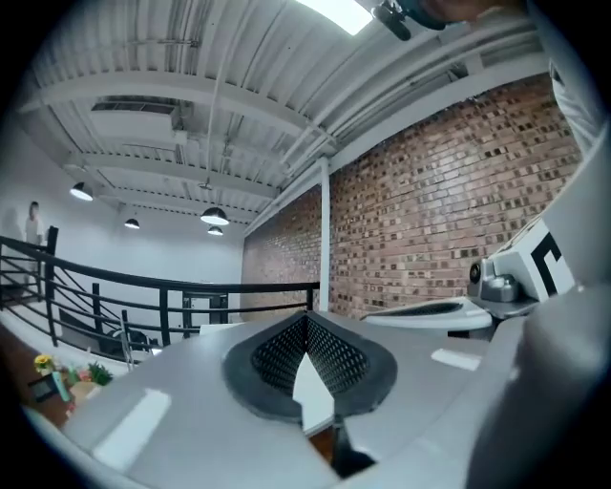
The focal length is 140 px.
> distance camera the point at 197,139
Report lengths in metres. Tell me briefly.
From the viewpoint of this photo, the point at 197,139 is 1.43 m away.
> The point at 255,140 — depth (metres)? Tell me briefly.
From where the picture was taken, the point at 255,140 is about 1.95 m away.
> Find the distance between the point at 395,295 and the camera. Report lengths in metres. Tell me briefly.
Relative to the camera, the point at 395,295 sits at a depth of 0.99 m.
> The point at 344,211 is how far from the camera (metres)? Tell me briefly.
The distance from the camera to the point at 344,211 is 1.59 m.
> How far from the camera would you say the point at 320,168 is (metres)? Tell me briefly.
The depth of the point at 320,168 is 1.94 m.
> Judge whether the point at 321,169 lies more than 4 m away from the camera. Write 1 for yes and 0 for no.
0
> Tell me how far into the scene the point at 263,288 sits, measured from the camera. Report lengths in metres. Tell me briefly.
The range from the camera to the point at 263,288 is 1.31 m.
